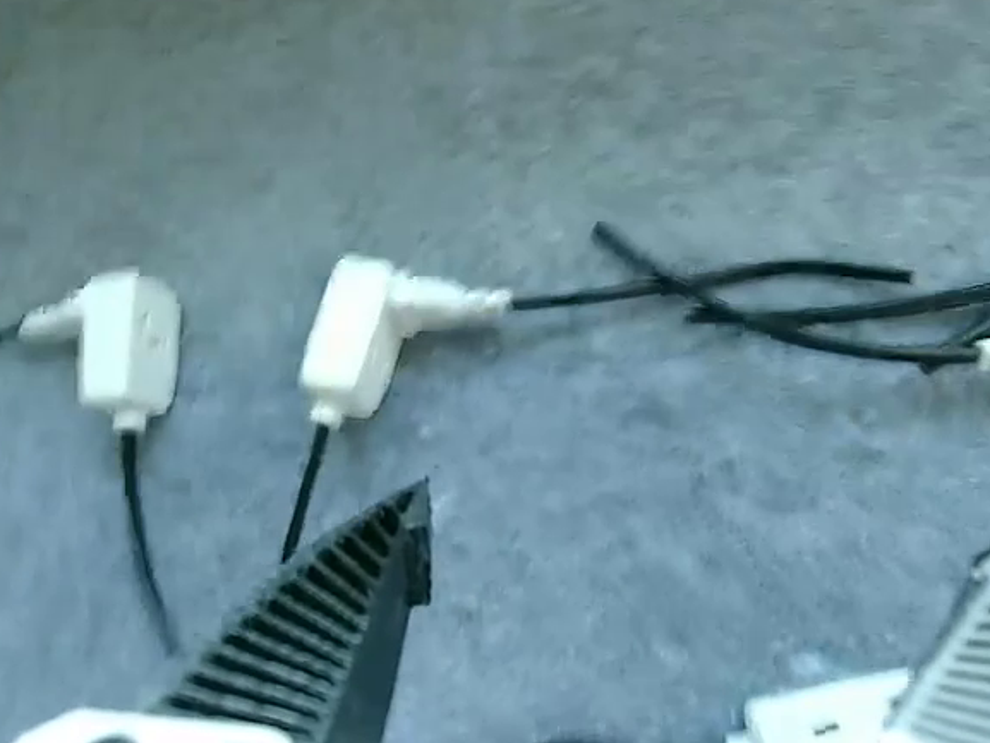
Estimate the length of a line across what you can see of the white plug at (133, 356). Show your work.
Physical span ≈ 5.1 cm
Edges: (76, 292), (172, 399)
Span in pixels = √((172 - 76)² + (399 - 292)²) = 144 px
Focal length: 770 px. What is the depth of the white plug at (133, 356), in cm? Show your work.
Distance from the camera = focal length · physical span / span in pixels = 770 · 5.1 / 144 = 27.3 cm
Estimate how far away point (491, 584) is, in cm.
24.8
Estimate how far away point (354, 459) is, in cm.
26.9
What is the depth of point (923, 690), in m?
0.081
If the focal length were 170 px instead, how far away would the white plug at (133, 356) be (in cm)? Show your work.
Distance from the camera = focal length · physical span / span in pixels = 170 · 5.1 / 144 = 6.0 cm
